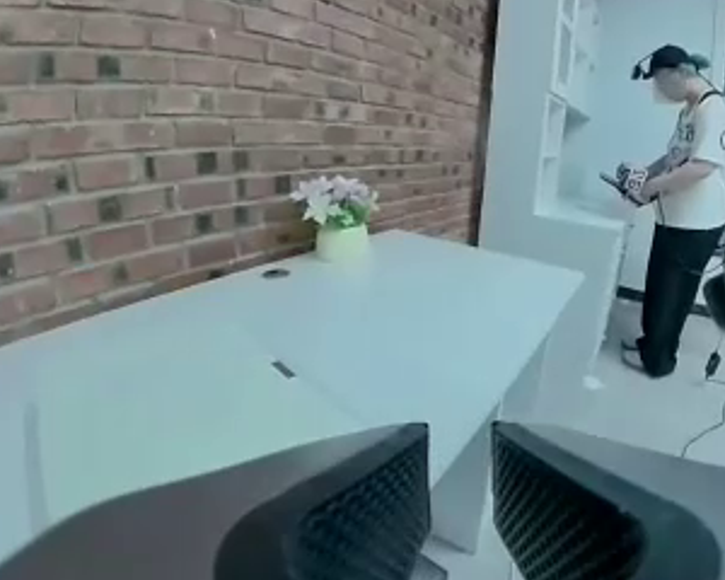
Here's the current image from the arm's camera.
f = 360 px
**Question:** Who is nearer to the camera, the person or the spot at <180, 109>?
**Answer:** The spot at <180, 109>.

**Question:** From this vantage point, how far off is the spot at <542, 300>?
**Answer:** 651 mm.

